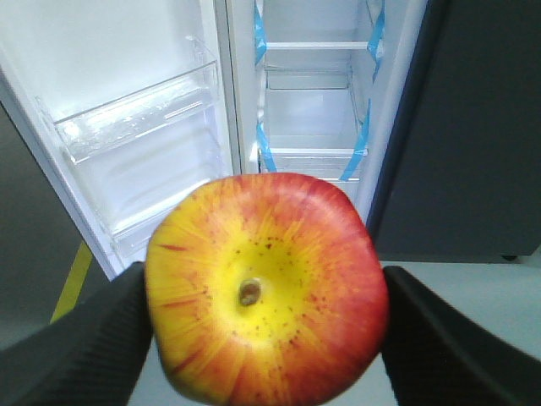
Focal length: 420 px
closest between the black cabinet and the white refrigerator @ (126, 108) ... the white refrigerator
